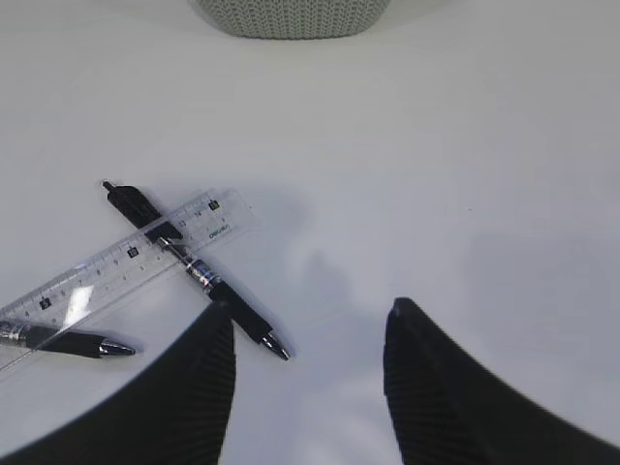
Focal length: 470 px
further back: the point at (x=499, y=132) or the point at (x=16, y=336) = The point at (x=499, y=132).
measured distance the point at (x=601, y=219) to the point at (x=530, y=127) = 6.9 cm.
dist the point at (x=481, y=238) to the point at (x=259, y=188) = 13.3 cm.
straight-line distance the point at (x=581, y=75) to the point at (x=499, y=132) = 7.4 cm.
